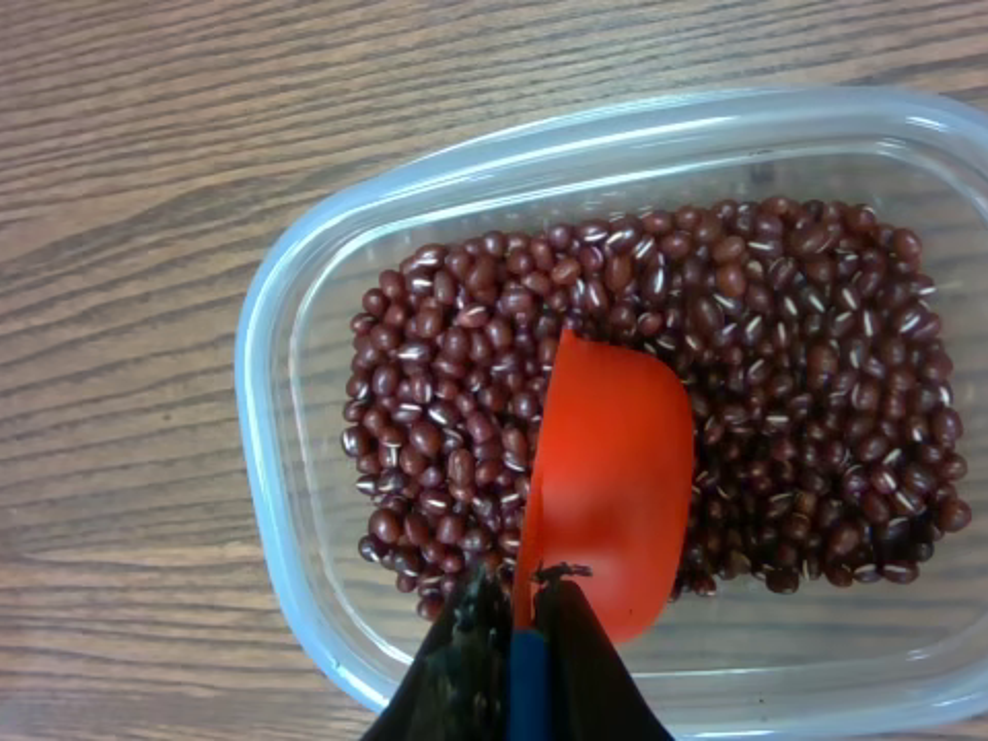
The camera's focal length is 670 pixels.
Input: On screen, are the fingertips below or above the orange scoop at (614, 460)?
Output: Below.
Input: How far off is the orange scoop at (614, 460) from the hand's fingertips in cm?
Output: About 3 centimeters.
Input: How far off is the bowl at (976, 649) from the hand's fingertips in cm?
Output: About 9 centimeters.
